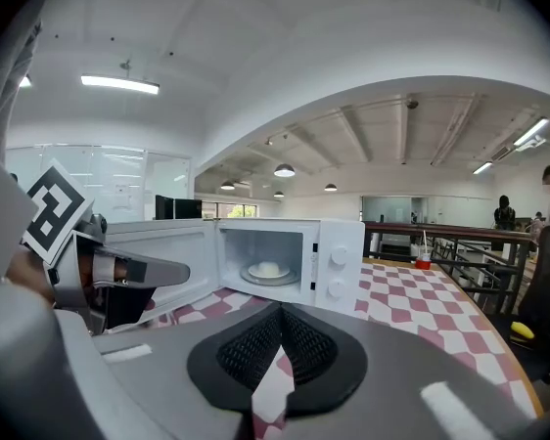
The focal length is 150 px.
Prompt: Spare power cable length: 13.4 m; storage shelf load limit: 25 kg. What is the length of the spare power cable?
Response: The spare power cable is 13.4 m long.

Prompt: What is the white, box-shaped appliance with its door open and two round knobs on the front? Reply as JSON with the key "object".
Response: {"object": "microwave"}

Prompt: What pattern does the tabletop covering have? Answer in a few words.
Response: A red and white check

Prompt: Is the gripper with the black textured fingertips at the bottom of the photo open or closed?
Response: The gripper is partly open, with a gap between its fingertips.

Prompt: distance from camera to the turntable @ x=268, y=278? Tell me briefly.
Response: Measured from the camera, the turntable @ x=268, y=278 is 0.477 m away.

